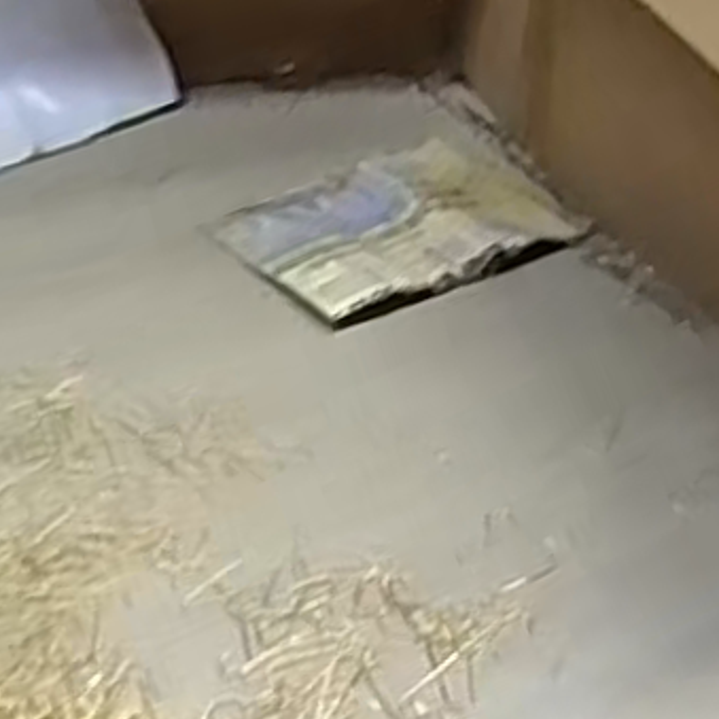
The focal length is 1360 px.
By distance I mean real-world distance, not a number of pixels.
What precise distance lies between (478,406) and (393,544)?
0.116 meters

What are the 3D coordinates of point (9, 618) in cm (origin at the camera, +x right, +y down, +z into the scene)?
(-13.9, 10.3, 55.4)

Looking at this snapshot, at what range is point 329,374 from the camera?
694 mm

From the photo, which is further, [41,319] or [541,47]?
[541,47]

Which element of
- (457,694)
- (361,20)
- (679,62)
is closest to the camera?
(457,694)

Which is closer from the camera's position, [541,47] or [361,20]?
[541,47]

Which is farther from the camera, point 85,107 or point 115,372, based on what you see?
point 85,107

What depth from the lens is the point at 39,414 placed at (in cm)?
66.6

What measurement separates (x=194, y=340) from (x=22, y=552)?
0.168 meters

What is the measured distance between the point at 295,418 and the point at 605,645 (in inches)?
7.79

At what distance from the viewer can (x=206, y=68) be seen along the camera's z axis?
3.338ft

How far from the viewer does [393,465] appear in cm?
64.2

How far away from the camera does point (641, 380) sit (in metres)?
0.714

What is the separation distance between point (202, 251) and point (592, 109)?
0.788 ft

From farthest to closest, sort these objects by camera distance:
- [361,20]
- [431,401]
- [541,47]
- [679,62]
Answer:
[361,20]
[541,47]
[431,401]
[679,62]

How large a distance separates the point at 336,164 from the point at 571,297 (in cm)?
18.8

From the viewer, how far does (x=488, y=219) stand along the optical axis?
827 millimetres

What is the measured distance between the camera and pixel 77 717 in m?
0.512

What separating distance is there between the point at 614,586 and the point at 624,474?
0.079 metres

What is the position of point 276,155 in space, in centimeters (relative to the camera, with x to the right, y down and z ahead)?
(-5.3, -13.3, 89.7)

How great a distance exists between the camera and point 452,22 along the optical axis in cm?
98.7

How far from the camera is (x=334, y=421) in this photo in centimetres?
66.7

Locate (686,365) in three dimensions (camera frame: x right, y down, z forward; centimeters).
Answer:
(17.8, 0.3, 72.6)
